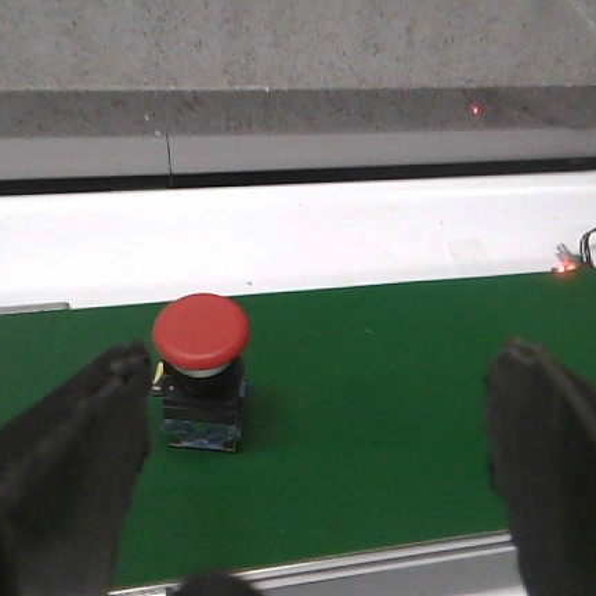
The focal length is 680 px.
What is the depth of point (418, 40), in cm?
56.9
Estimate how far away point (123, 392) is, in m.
0.098
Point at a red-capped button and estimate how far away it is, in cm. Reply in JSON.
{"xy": [199, 332], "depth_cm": 27.0}
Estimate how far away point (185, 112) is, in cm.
50.1
